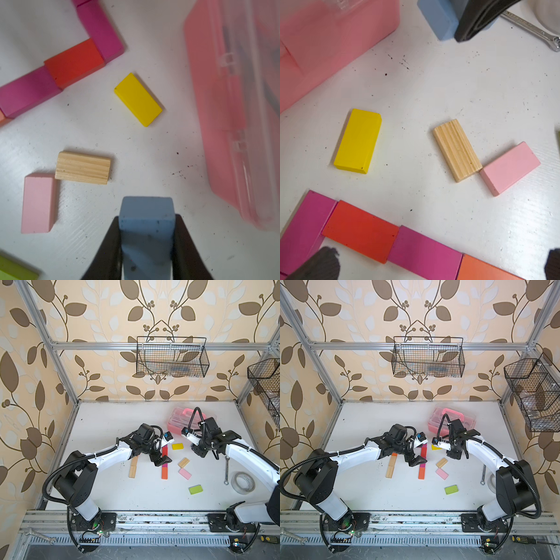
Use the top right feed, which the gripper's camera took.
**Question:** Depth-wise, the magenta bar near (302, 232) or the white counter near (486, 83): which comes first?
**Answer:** That's the magenta bar.

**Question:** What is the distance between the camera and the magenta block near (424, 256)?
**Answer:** It's 0.19 metres away.

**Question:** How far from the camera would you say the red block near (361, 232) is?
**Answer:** About 0.19 metres.

